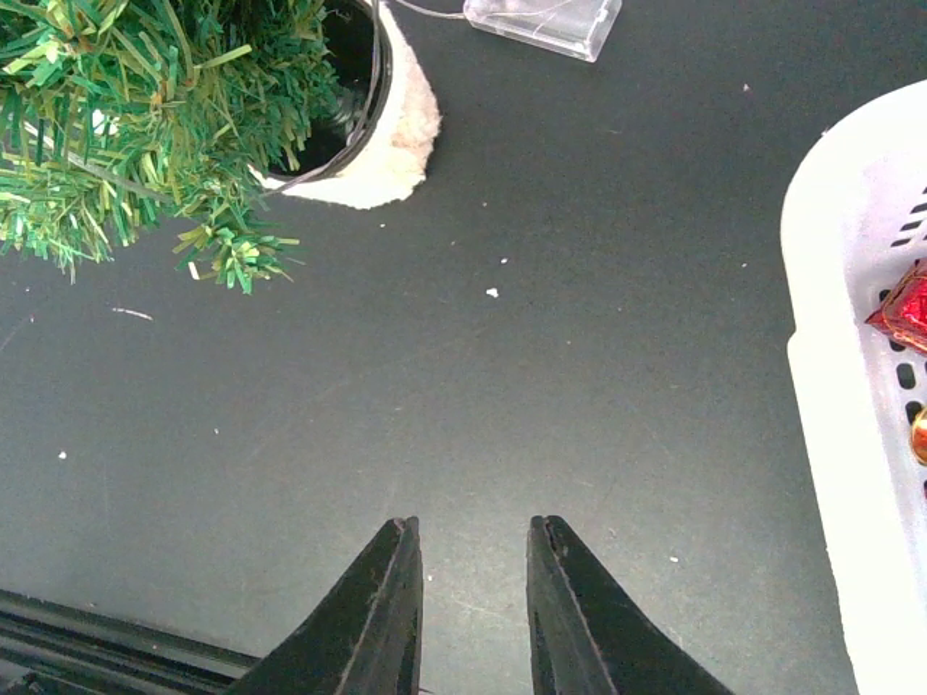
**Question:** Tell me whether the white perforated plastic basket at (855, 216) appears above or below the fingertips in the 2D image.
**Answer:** above

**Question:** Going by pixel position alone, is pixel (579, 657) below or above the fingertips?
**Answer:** below

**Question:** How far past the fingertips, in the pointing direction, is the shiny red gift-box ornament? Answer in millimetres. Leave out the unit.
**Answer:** 122

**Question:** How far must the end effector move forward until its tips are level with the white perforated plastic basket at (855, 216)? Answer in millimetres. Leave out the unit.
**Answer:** 109

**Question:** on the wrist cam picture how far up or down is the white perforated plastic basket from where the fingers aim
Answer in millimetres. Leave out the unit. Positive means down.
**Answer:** -32

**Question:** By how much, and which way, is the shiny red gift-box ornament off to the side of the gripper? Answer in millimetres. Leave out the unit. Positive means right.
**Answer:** +158

